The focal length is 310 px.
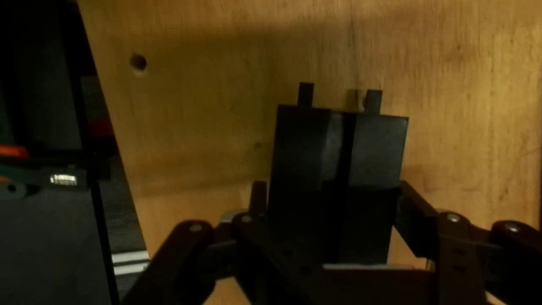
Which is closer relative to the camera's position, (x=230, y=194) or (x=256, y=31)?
(x=256, y=31)

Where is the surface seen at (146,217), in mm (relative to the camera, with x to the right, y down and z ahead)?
(-80, 40, 197)

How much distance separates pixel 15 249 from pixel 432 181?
0.364 meters

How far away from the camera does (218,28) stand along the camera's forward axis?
0.550 ft

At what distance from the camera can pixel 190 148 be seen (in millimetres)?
185

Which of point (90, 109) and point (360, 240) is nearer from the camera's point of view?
point (360, 240)

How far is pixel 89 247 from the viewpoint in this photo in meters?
0.297

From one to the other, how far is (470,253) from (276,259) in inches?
2.32

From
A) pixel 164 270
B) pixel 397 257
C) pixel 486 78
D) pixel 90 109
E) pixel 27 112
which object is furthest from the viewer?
pixel 90 109

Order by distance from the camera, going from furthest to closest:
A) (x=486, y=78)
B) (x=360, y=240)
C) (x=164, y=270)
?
1. (x=486, y=78)
2. (x=360, y=240)
3. (x=164, y=270)

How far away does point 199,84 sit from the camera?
175 millimetres

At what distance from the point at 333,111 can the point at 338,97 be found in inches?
1.13

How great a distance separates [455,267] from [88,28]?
0.643ft

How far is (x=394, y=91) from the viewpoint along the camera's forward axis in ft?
0.587

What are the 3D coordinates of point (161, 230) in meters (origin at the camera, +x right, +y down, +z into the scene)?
(-0.071, 0.049, 0.200)

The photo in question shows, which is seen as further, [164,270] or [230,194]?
[230,194]

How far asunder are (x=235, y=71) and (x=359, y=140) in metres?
0.077

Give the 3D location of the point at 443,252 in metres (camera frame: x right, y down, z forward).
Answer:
(0.052, 0.030, 0.094)

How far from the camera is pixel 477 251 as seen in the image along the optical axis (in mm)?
97

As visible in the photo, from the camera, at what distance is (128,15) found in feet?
0.541

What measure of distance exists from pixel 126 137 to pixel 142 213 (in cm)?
4.9

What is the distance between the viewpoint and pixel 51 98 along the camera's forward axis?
0.256 metres

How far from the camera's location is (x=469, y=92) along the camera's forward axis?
0.180 metres
